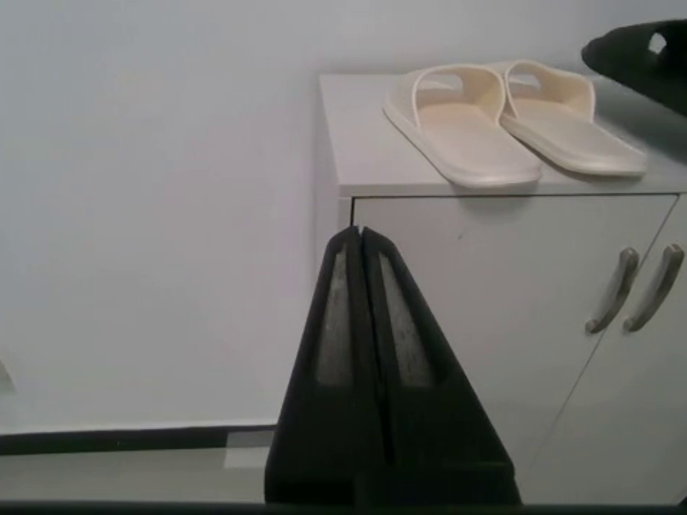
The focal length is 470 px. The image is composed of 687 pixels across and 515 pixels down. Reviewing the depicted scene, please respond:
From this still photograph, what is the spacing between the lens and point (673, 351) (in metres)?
0.45

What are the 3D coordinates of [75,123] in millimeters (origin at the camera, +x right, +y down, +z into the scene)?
(-306, -152, 517)

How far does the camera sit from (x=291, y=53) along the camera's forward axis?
507 mm

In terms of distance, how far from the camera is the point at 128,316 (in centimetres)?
68.1

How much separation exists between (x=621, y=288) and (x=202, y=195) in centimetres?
46.0

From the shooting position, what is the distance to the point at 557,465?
565 millimetres

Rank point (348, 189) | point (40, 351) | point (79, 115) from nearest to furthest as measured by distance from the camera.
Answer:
point (348, 189) < point (79, 115) < point (40, 351)

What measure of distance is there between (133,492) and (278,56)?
0.77 metres

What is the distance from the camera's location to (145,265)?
63.3 cm

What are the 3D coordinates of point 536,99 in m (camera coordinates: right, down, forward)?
(0.163, -0.135, 0.407)

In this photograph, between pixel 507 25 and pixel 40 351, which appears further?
pixel 40 351

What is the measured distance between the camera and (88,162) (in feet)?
1.78

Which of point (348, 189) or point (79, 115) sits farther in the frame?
point (79, 115)

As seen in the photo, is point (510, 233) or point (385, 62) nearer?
point (510, 233)

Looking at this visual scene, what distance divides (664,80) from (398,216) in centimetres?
22.6

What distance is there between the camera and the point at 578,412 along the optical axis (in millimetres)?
498

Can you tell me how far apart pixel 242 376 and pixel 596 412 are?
1.715 ft

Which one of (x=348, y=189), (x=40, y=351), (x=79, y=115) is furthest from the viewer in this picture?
(x=40, y=351)

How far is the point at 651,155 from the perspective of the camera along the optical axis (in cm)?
37.3

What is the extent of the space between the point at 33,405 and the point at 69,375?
108mm

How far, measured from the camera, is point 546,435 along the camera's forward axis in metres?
0.52

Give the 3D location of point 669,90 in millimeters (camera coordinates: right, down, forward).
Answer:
(234, -120, 347)

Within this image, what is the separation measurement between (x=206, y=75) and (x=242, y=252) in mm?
234
